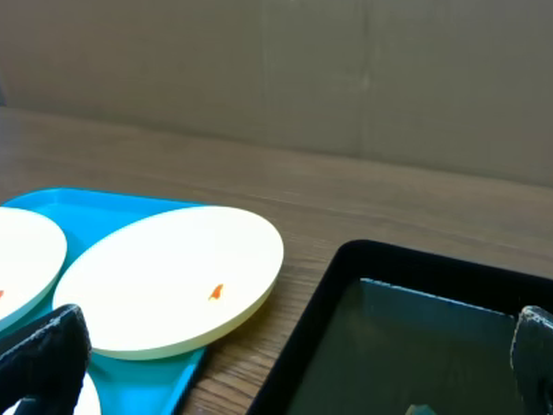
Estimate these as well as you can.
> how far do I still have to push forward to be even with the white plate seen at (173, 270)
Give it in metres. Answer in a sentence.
I'd say 0.244 metres.
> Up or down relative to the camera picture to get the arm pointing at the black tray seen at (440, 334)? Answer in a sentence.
Shift down.
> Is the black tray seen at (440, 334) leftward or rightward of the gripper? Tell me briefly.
Going by the photo, right.
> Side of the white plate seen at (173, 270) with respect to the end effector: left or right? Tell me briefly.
Confirmed: left.
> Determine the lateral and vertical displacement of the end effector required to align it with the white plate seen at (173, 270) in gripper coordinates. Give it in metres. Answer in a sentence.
Go 0.112 metres to the left and 0.173 metres down.
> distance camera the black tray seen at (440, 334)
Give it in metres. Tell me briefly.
Roughly 0.330 metres from the viewpoint.
